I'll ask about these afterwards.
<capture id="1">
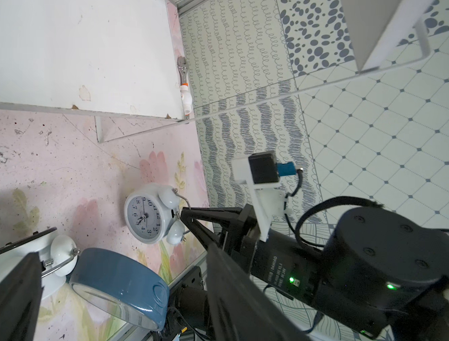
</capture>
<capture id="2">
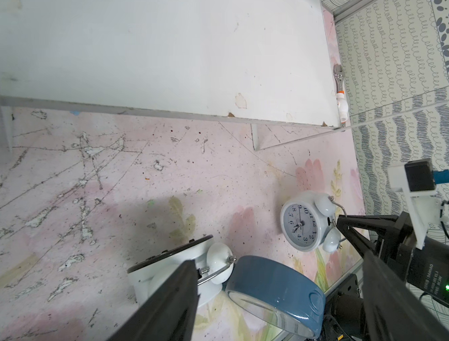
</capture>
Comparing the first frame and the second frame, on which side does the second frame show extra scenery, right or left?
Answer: left
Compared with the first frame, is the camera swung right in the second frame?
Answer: no
